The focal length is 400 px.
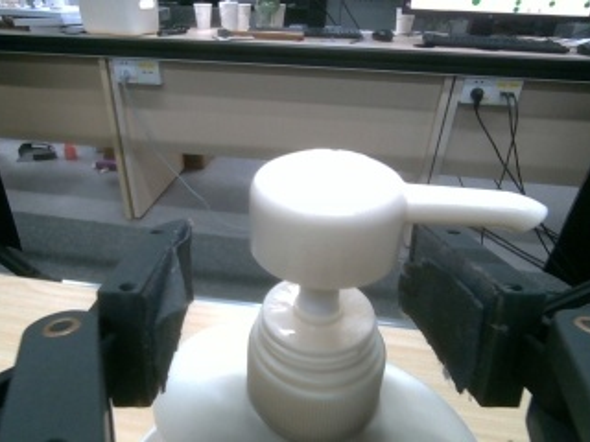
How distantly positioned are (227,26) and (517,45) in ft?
3.348

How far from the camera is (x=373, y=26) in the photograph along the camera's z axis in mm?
1695

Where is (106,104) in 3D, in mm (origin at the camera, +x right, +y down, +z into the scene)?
(-713, -441, 1453)

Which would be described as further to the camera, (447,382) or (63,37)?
(63,37)

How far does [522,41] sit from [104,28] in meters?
1.443

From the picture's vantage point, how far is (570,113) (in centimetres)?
135.0

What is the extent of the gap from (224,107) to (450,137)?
80.2cm

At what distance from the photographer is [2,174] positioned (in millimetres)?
1984

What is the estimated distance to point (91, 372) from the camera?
5.3cm

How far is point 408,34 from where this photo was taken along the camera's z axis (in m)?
1.587

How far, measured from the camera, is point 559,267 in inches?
50.28

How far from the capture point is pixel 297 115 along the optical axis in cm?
142.9

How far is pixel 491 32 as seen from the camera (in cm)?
153.3

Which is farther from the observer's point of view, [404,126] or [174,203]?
[174,203]

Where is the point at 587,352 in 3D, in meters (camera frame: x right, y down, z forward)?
(0.041, 0.019, 0.060)

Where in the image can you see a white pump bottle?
(319, 350)

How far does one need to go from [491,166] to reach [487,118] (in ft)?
0.595
